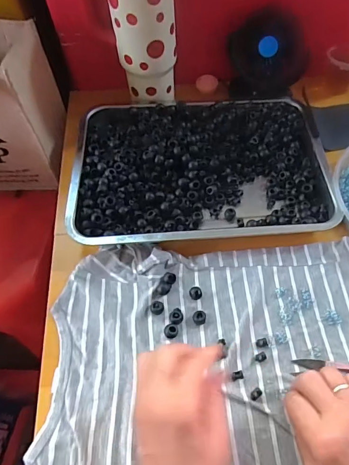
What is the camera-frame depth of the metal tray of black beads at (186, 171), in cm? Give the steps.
Edges: (71, 176), (328, 166)
Physical span across the line of sight ≈ 36.1 cm
Apparent span = √((328 − 71)² + (176 − 166)²) = 257 px
Focal length ≈ 370 px
Depth = focal length × physical span / apparent span = 370 × 36.1 / 257 = 52.0 cm
